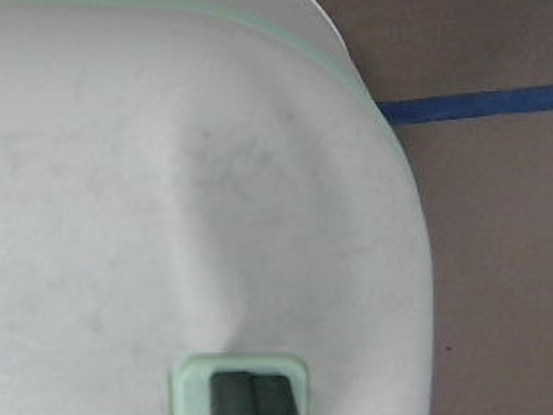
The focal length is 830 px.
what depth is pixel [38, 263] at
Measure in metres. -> 0.148 metres
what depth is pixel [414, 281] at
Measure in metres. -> 0.163 metres
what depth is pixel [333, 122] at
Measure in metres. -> 0.151 metres
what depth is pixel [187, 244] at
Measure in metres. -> 0.147 metres
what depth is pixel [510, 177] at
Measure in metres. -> 0.341 metres
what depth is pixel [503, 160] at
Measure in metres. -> 0.338 metres
